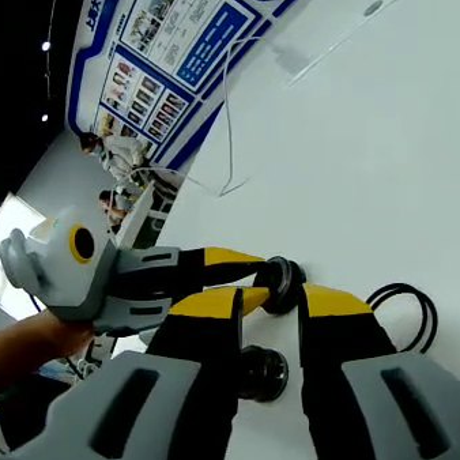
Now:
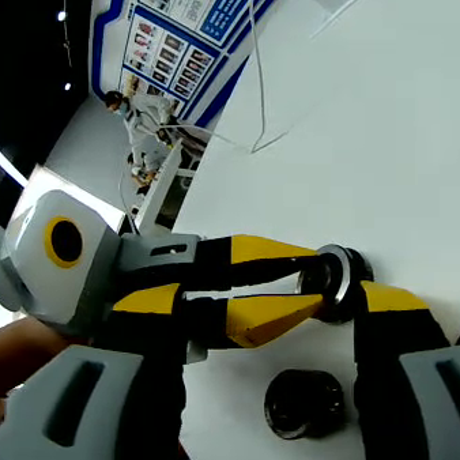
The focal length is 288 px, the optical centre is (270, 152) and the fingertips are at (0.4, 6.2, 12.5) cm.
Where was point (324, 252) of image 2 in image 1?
[271, 261]
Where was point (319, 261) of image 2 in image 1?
[266, 267]
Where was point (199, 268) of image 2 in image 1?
[180, 270]
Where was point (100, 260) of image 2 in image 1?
[104, 262]
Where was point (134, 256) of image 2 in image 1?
[128, 261]
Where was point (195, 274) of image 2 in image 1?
[178, 275]
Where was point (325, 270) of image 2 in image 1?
[271, 271]
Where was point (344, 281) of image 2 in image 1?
[285, 280]
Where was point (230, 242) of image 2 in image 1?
[204, 252]
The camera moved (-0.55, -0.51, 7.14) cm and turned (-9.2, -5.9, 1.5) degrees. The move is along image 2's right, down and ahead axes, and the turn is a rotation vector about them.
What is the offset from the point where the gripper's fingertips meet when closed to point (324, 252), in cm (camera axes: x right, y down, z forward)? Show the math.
Match in image 1: (271, 261)
Lens distortion: small
Corrected for the turn = (271, 261) rotated by (9.2, 5.9, -1.5) degrees = (302, 211)
Disparity in y = 211 − 252 = -41 px
Pixels from centre = 211 − 152 = 59 px
Depth = (focal length × move down − pixels from centre × move ahead) / disparity = (288 × (-0.51) − 59 × 7.14) / (-41) = (-146.88 − 421.26) / (-41) = -568.14 / (-41) = 13.9 cm
Right of the camera ≈ 2.7 cm
Down from the camera ≈ 5.1 cm
Offset = (right, down, depth) − fingertips = (2.7, 5.1, 13.9) − (0.4, 6.2, 12.5) = (2.3, -1.1, 1.4) cm
Would closing now pinch that exact spot? maybe
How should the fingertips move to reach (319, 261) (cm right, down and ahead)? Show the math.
Match in image 1: (266, 267)
Lens distortion: small
Corrected for the turn = (266, 267) rotated by (9.2, 5.9, -1.5) degrees = (298, 216)
Disparity in y = 216 − 261 = -45 px
Pixels from centre = 216 − 152 = 64 px
Depth = (focal length × move down − pixels from centre × move ahead) / disparity = (288 × (-0.51) − 64 × 7.14) / (-45) = (-146.88 − 456.96) / (-45) = -603.84 / (-45) = 13.4 cm
Right of the camera ≈ 2.4 cm
Down from the camera ≈ 5.4 cm
Offset = (right, down, depth) − fingertips = (2.4, 5.4, 13.4) − (0.4, 6.2, 12.5) = (2.0, -0.8, 0.9) cm
Would closing now pinch that exact spot? maybe
